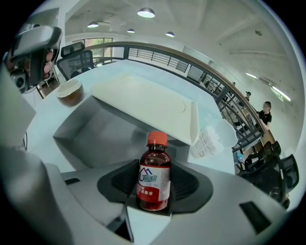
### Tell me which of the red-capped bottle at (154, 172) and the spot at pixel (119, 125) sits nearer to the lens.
the red-capped bottle at (154, 172)

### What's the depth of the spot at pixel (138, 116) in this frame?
12.6 cm

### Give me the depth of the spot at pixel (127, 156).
14.1 cm

